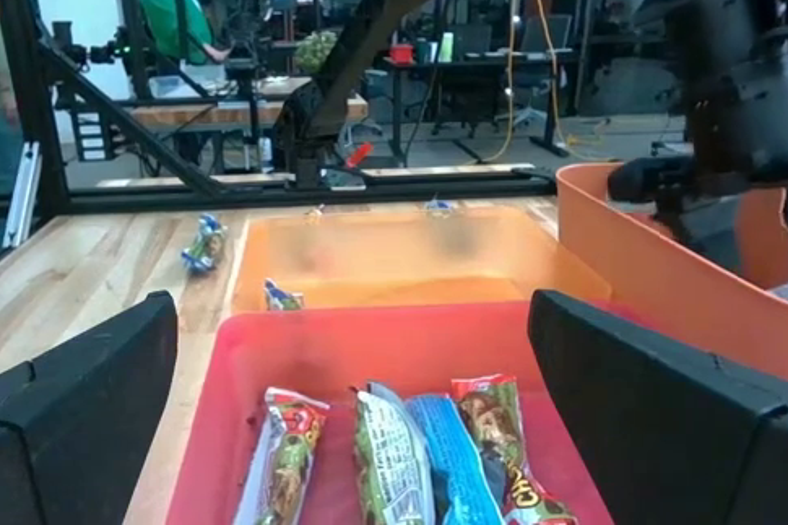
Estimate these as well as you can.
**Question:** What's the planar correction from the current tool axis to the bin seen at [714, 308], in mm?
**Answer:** Move 181 mm right and 68 mm down.

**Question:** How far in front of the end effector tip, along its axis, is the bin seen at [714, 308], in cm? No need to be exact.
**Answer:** It's 13 cm.

